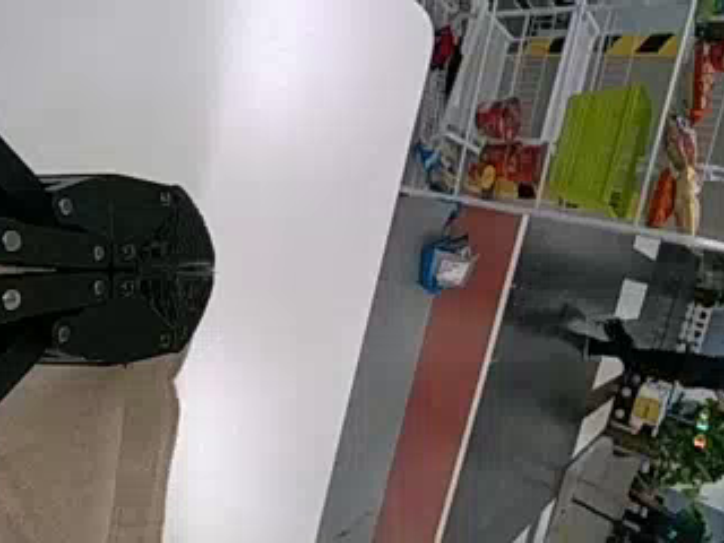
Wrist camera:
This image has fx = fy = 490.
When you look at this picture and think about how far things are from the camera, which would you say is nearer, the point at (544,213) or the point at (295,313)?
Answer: the point at (295,313)
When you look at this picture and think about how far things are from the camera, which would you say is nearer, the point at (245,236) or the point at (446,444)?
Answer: the point at (245,236)
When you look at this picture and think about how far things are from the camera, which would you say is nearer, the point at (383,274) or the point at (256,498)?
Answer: the point at (256,498)
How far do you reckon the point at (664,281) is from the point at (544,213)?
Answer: approximately 8.13 metres
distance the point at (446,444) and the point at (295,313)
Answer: approximately 2.72 metres
